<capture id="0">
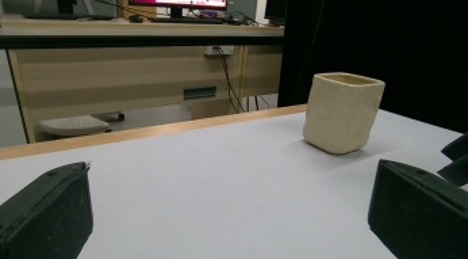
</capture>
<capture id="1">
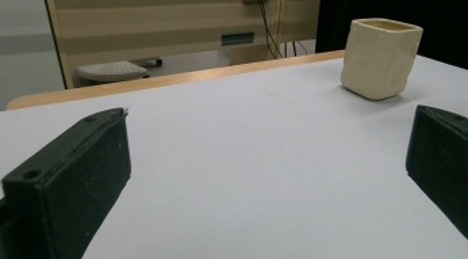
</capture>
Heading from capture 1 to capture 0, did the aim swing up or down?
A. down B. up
B. up
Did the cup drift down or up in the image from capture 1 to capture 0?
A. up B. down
B. down
